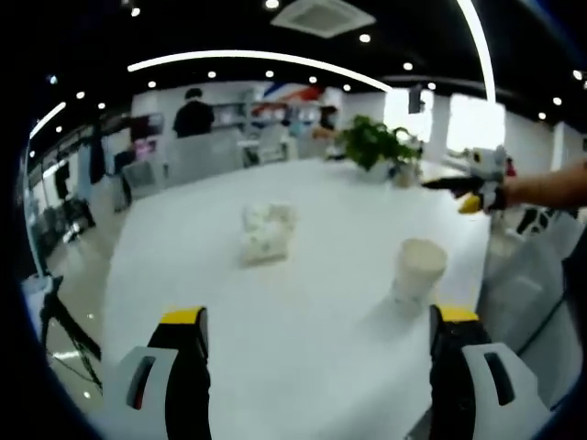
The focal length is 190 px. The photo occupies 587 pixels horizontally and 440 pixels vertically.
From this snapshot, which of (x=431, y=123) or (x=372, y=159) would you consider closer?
(x=372, y=159)

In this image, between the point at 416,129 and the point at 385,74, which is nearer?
the point at 385,74

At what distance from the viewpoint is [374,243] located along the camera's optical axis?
16.65 inches

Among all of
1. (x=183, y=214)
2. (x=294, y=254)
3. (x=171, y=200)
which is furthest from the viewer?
(x=171, y=200)

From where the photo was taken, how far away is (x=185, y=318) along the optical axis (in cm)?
8.0

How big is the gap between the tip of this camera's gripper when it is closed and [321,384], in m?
0.138

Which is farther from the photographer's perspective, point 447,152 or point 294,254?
point 447,152

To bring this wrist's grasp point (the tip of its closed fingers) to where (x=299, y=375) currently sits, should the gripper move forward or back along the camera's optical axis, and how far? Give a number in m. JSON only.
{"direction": "forward", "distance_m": 0.054}

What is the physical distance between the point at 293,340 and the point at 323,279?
0.416 ft

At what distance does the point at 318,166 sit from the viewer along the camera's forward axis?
1144 mm

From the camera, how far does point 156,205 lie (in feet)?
2.077

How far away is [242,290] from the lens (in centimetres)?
29.8

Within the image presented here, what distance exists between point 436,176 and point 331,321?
1.279 metres

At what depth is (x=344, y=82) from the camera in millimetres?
5475

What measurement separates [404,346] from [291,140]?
3.145 metres

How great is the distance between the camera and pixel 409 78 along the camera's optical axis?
11.452 ft

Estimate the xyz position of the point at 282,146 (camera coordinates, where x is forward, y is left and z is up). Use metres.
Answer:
(2.875, 0.481, 1.245)

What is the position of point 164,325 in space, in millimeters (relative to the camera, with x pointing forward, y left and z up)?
(66, 74, -50)

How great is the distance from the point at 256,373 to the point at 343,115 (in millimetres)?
7218

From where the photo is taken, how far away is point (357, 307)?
0.892ft

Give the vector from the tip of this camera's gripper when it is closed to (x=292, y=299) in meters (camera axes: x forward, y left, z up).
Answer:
(0.162, 0.031, -0.064)

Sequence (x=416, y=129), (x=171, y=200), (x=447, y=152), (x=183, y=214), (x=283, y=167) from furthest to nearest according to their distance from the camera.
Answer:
(x=416, y=129)
(x=447, y=152)
(x=283, y=167)
(x=171, y=200)
(x=183, y=214)

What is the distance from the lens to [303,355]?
0.668ft

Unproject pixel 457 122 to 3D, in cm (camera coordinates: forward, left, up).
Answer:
(358.8, -379.8, 272.8)

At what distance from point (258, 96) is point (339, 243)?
5559 mm

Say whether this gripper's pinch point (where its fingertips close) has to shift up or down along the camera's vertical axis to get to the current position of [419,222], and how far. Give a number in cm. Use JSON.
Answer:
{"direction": "up", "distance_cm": 6.0}

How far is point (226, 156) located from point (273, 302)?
101.6 centimetres
